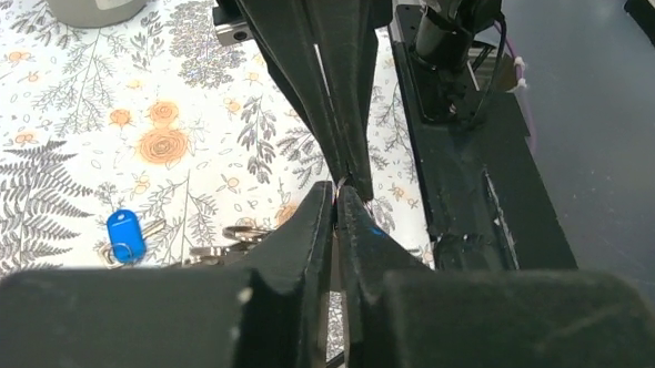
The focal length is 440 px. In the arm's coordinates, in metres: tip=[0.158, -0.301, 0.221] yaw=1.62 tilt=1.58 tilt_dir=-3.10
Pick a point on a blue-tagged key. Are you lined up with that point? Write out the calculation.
Blue-tagged key: pixel (123, 227)
Spot straight below the gripper: (308, 352)
Gap right in the image ≈ -0.149 m
Gap up in the image ≈ 0.084 m
Image right, in the arm's axes = (cos(yaw), sin(yaw)) = (cos(1.62), sin(1.62)) = (-0.049, 0.999)
Image up, in the arm's axes = (-sin(yaw), cos(yaw)) = (-0.999, -0.049)
Move = gap right * image right + gap up * image up = -0.149 * (-0.049, 0.999) + 0.084 * (-0.999, -0.049) = (-0.077, -0.153) m
Goal = tip + move = (0.158, -0.301) + (-0.077, -0.153) = (0.081, -0.454) m
Length of the move = sqrt((-0.077)^2 + (-0.153)^2) = 0.171 m
Lined up (within 0.02 m)? 0.171 >= 0.02, so no
